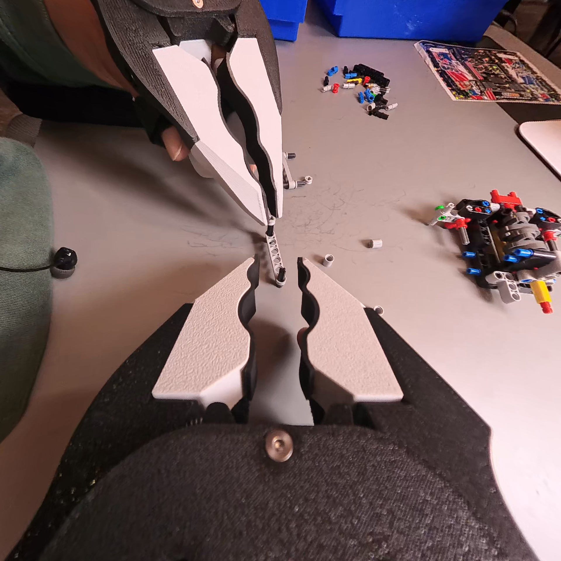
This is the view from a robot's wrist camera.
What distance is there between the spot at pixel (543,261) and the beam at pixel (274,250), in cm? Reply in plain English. Roughly 19.0 cm in a straight line.
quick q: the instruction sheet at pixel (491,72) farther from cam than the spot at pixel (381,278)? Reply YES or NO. YES
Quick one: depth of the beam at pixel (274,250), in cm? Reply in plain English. The camera is 18.3 cm from the beam at pixel (274,250).
